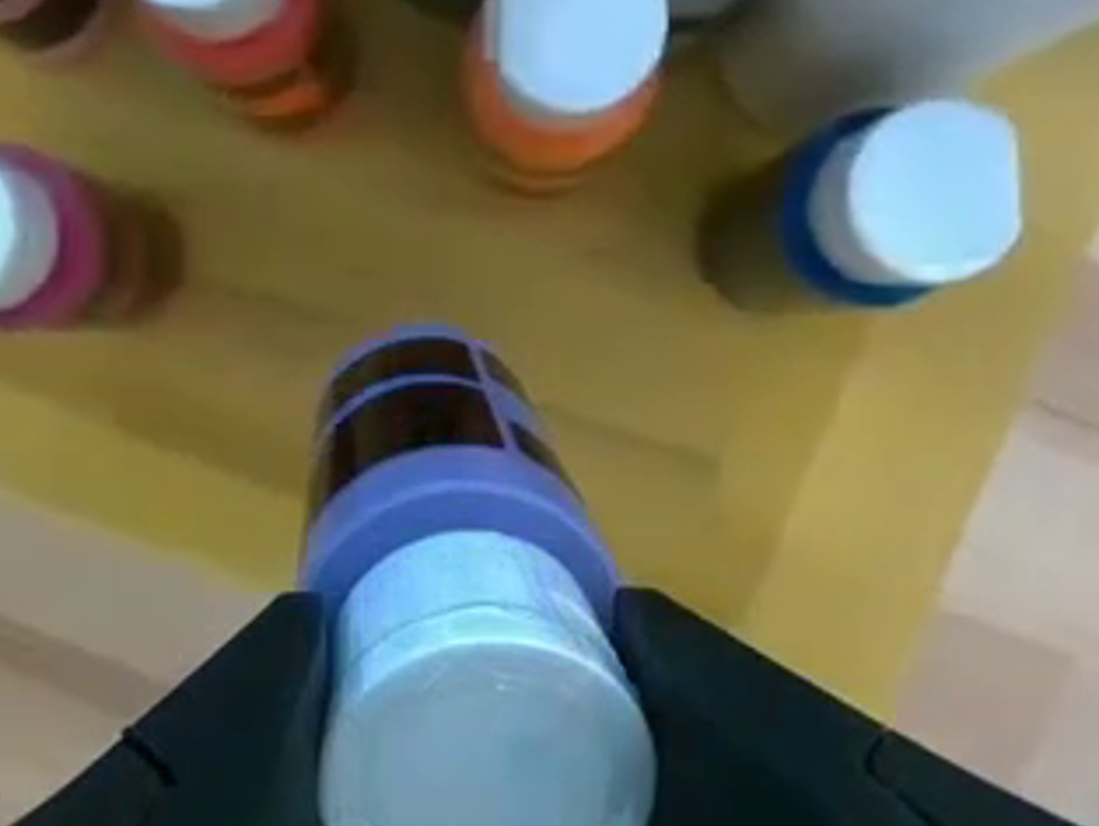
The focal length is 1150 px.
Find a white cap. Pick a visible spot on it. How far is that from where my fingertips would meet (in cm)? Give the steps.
Where the fingertips would meet: pixel (497, 647), depth ≈ 10.9 cm
White cap: pixel (488, 757), depth ≈ 8.8 cm
Ahead = object depth − fingertip depth = 8.8 − 10.9 = -2.1 cm
Right of the fingertips ≈ -0.3 cm
Down from the fingertips ≈ 0.5 cm
Distance = √(ahead² + right² + down²) = √((-2.1)² + (-0.3)² + 0.5²) = 2.2 cm
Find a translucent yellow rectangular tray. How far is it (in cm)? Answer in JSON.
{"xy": [778, 442], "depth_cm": 27.0}
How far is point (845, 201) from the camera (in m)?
0.169
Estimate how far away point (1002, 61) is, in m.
0.171
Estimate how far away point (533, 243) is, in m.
0.270
